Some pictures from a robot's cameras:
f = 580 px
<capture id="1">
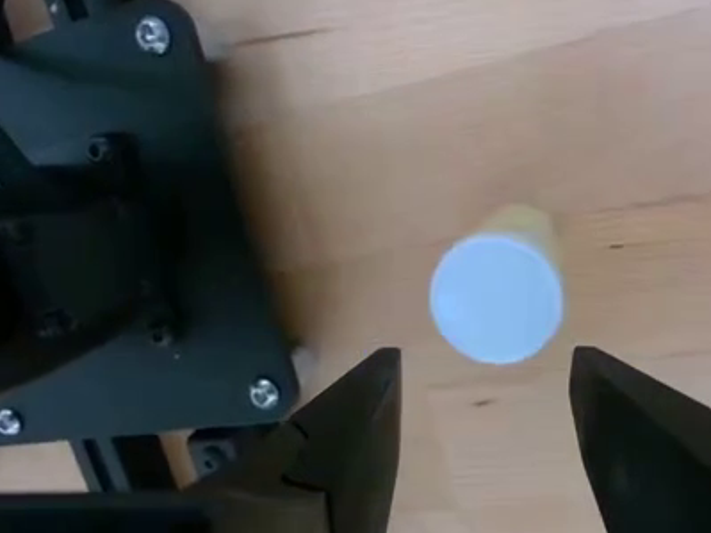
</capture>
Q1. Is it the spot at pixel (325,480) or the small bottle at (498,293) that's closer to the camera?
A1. The spot at pixel (325,480).

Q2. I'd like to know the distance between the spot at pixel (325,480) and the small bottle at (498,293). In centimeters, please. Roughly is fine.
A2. 6 cm.

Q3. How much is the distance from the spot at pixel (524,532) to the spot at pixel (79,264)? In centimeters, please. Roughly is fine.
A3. 16 cm.

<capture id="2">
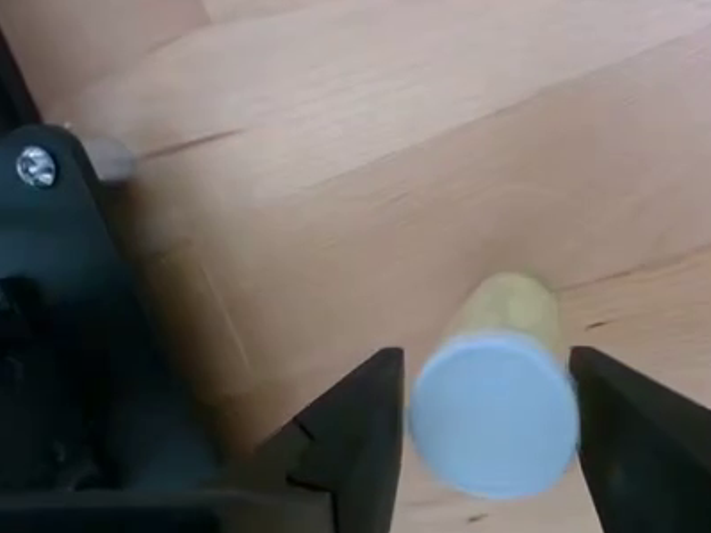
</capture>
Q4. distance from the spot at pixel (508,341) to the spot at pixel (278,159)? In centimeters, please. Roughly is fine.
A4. 9 cm.

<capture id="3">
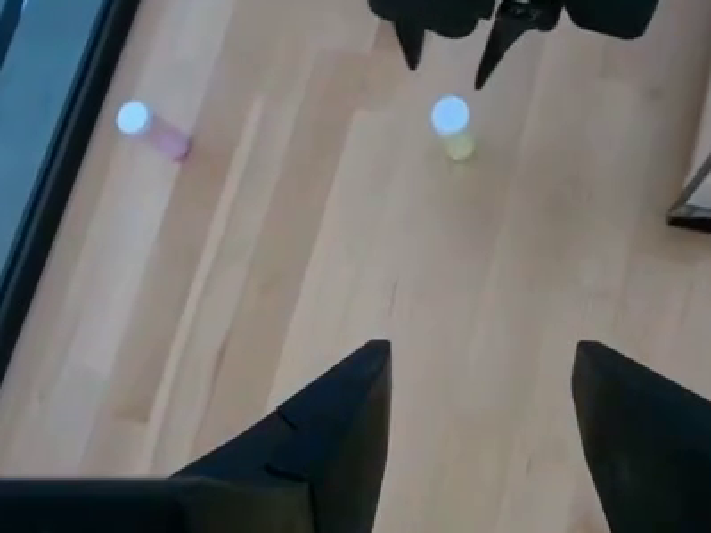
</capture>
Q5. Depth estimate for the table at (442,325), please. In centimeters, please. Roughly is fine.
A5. 42 cm.

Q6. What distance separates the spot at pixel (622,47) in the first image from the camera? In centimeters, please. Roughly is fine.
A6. 14 cm.

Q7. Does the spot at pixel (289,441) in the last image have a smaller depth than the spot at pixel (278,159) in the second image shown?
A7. Yes.

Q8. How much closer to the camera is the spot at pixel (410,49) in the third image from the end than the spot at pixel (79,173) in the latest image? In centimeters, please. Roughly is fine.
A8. 39 cm.

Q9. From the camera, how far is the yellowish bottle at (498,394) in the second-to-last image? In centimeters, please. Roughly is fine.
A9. 8 cm.

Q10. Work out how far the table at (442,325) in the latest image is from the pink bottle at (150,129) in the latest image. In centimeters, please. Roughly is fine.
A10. 28 cm.

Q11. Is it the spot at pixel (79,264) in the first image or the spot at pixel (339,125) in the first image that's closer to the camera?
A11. The spot at pixel (79,264) in the first image.

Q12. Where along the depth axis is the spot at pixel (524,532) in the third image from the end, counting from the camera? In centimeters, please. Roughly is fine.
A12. 19 cm.

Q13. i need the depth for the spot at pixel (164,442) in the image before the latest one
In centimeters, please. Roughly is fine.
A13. 15 cm.

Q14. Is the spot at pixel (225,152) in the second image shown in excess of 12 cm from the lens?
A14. Yes.

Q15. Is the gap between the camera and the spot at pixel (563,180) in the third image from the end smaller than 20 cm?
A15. Yes.

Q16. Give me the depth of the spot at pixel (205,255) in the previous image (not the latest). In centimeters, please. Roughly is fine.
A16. 17 cm.

